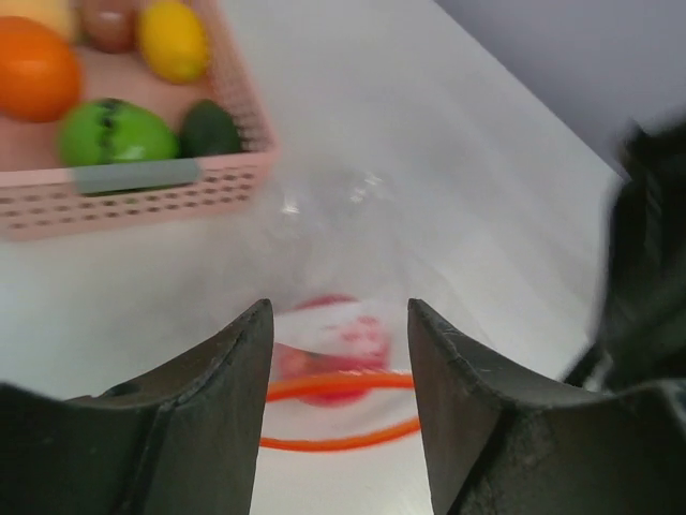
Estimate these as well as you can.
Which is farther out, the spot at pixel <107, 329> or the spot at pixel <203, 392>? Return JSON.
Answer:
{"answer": "spot at pixel <107, 329>"}
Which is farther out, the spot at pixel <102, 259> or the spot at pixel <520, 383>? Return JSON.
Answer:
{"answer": "spot at pixel <102, 259>"}
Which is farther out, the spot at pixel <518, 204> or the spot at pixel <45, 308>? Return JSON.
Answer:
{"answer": "spot at pixel <518, 204>"}
